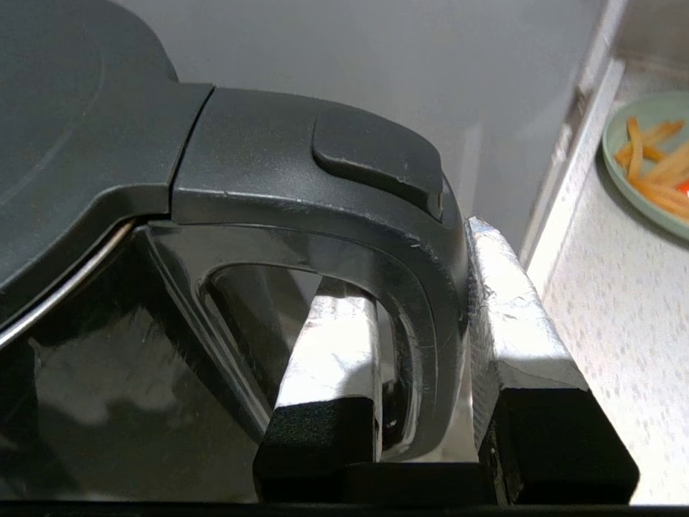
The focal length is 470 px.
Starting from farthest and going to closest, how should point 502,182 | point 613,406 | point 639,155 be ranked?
point 639,155 → point 613,406 → point 502,182

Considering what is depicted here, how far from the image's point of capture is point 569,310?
1.028ft

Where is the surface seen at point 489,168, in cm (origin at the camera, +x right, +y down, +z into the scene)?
(4.0, -2.5, 12.6)

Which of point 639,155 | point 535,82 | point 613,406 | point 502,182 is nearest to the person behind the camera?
point 535,82

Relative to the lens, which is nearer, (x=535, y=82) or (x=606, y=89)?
(x=535, y=82)

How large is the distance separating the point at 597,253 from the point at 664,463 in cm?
15.5

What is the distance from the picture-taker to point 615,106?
1.363 feet

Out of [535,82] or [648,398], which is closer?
[535,82]

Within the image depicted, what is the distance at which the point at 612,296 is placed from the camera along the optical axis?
317 millimetres

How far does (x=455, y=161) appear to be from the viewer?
130 millimetres

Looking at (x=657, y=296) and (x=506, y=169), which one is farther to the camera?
(x=657, y=296)

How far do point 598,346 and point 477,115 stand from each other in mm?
242

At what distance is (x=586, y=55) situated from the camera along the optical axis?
0.095 m

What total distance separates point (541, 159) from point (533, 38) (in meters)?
0.031

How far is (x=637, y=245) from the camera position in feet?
1.134

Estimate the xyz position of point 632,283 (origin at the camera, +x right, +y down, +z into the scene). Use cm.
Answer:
(21.0, 1.8, 32.4)

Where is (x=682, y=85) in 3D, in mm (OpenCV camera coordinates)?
(325, -167, 425)

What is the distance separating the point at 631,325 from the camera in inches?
11.90

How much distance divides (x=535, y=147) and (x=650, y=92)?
418 millimetres

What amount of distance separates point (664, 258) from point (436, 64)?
317 mm

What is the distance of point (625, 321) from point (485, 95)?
26.2cm

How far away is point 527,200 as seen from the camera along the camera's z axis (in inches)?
5.04

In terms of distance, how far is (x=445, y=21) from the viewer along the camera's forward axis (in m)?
0.104
